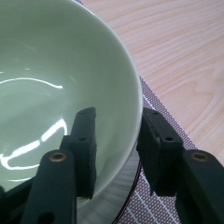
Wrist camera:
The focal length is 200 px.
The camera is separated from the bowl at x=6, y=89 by 16 centimeters.
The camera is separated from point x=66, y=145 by 8 centimeters.
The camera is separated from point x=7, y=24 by 13 centimeters.
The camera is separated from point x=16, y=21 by 13 centimeters.
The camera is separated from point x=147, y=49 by 23 centimeters.
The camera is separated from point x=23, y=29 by 14 centimeters.
